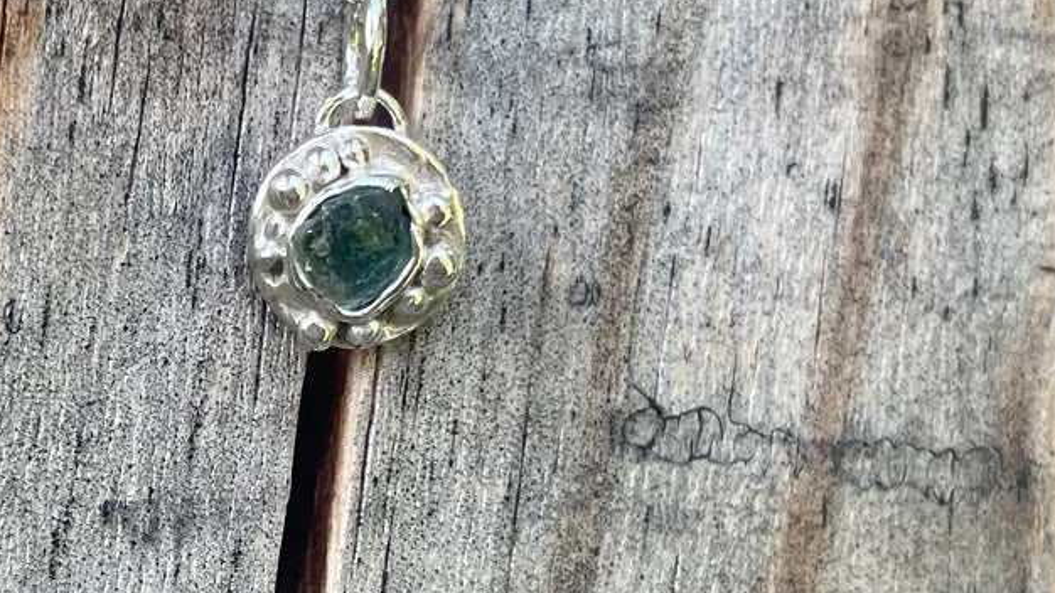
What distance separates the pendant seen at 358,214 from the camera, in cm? 14.0 centimeters.
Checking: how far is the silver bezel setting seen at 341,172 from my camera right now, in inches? 5.6 inches.
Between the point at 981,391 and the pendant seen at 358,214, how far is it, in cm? 3.8 centimeters.
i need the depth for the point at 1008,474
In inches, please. 6.2 inches.
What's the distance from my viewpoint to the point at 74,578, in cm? 14.3 centimeters.
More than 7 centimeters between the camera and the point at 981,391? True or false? True.
